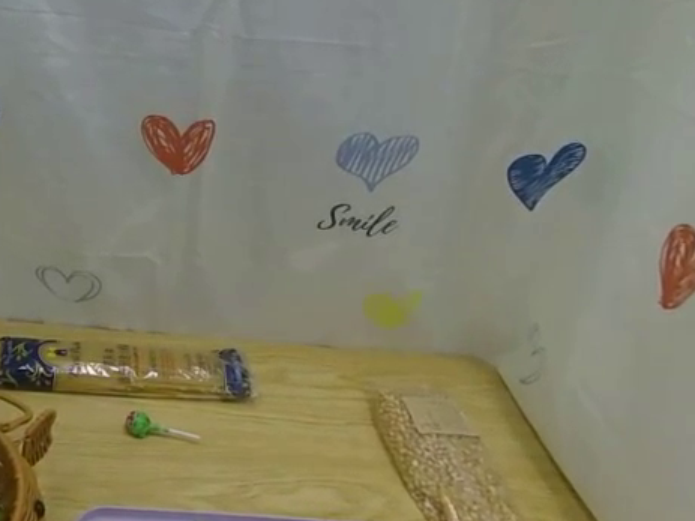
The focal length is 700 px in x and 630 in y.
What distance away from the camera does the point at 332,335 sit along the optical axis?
931 mm

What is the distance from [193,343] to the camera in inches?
33.53

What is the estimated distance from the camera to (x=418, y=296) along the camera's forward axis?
914mm

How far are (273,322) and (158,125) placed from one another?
35.2cm

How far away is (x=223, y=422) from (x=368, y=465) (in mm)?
165

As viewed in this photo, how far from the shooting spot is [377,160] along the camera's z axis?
73.7cm

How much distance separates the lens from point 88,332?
803 mm

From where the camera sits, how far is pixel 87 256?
0.744 meters

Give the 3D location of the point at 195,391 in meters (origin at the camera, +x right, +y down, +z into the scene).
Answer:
(-0.168, 0.167, 0.788)

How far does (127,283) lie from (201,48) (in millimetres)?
334

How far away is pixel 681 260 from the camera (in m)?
0.722

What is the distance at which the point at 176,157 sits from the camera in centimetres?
66.9

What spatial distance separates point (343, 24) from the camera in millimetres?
622

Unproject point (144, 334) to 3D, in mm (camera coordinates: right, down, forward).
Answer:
(-244, 104, 841)

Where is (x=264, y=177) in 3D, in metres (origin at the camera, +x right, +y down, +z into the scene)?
(-0.082, -0.093, 0.717)
